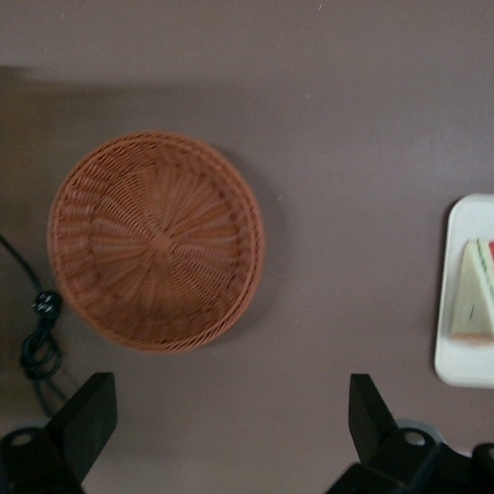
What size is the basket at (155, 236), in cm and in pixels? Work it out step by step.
True size ~ 29.0 cm
Edges: (156, 132), (156, 352)
Size in pixels = 352 - 132 = 220 px
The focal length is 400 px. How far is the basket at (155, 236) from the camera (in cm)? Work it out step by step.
Distance = focal length * true size / size in pixels = 400 * 29.0 / 220 = 52.7 cm
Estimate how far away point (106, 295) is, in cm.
57.2
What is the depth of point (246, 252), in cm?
53.3
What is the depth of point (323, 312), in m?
0.572
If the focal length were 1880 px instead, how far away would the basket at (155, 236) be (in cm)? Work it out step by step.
Distance = focal length * true size / size in pixels = 1880 * 29.0 / 220 = 247.8 cm
